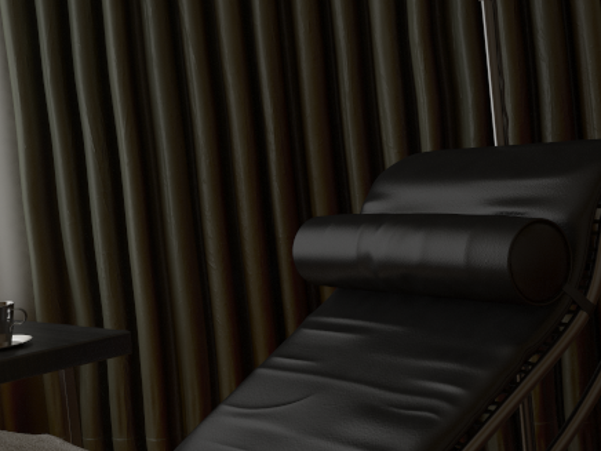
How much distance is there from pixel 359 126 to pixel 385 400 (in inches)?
50.6

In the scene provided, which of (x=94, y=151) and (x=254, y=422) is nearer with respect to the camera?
(x=254, y=422)

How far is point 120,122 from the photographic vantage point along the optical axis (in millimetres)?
3074

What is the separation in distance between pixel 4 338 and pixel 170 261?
2.96 ft

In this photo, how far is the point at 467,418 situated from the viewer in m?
1.75

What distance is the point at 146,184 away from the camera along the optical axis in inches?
123

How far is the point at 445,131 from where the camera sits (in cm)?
304

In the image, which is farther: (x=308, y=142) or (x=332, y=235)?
(x=308, y=142)

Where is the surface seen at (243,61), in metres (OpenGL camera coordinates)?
(-0.14, 0.41, -3.06)

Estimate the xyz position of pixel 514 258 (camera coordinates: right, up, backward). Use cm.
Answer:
(31, -5, -181)

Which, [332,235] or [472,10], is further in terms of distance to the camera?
[472,10]

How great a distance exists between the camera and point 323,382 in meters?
2.02

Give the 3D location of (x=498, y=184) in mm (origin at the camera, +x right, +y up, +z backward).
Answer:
(324, 69, -2047)

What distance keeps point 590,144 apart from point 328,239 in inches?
18.5

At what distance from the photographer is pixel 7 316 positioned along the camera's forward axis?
2240mm

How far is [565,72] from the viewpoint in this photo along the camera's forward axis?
2.91 m

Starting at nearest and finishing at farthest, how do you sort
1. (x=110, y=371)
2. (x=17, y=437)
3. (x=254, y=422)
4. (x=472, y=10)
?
(x=17, y=437) → (x=254, y=422) → (x=472, y=10) → (x=110, y=371)

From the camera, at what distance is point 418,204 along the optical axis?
2.19 m

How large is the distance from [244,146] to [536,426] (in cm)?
97

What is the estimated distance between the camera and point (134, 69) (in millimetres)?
3121

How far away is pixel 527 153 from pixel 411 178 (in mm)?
248

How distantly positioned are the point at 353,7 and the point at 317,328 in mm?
1119

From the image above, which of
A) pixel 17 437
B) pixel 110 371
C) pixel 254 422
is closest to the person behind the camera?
pixel 17 437
